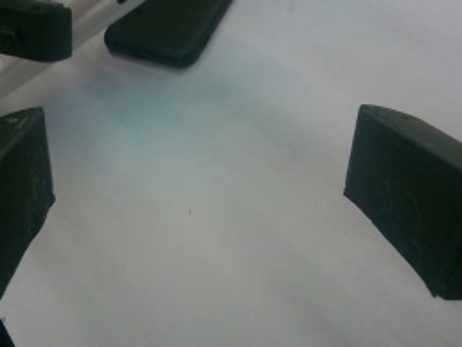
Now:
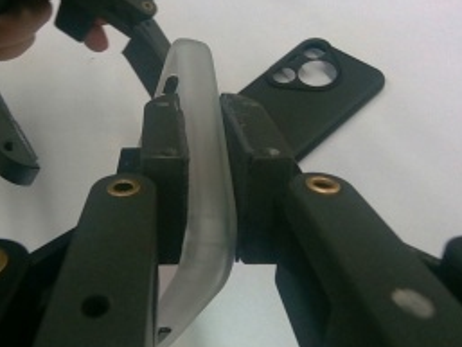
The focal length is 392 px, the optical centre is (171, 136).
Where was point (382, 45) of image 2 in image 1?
out of view
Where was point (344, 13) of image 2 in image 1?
out of view
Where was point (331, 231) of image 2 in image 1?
on the gripper
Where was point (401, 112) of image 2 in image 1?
out of view
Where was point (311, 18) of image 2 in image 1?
out of view
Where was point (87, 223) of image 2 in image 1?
on the gripper
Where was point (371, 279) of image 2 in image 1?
on the gripper
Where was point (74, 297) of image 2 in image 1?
on the gripper
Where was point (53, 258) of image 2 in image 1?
on the gripper
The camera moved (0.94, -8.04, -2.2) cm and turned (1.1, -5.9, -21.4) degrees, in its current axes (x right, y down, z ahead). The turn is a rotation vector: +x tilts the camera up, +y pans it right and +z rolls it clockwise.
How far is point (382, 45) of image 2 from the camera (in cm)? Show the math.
In image 1: out of view, so can't triangulate
Depth by eye ≈ 32.3 cm
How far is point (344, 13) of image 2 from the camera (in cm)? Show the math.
In image 1: out of view, so can't triangulate
Depth by eye ≈ 35.8 cm
